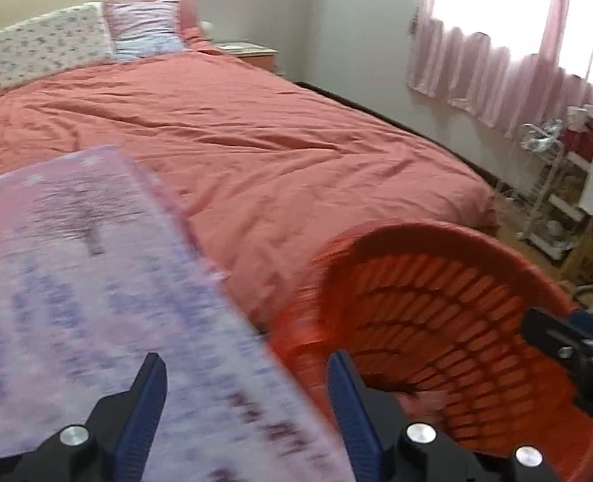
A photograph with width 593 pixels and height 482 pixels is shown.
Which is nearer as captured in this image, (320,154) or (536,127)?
(320,154)

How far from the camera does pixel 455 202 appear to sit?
0.975 metres

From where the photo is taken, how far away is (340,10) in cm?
255.8

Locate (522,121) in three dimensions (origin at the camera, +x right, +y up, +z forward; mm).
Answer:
(1307, 694, 1847)

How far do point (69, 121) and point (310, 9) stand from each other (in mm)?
2356

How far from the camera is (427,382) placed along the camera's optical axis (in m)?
0.444

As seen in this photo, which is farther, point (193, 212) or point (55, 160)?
point (193, 212)

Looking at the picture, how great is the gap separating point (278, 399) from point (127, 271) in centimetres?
13.2

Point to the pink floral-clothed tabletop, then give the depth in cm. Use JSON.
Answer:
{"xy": [51, 336], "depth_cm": 18.6}

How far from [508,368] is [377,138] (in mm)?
956

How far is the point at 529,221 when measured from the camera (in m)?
1.747

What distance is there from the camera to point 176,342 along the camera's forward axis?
0.201 m

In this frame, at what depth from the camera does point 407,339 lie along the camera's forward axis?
428 mm

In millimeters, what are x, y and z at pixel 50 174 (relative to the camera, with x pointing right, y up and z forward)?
(-244, 73, 325)

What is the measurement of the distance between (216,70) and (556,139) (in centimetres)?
164.2

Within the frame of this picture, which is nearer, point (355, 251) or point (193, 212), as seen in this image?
point (355, 251)

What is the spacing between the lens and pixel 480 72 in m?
1.973

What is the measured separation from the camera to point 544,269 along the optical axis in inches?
63.53
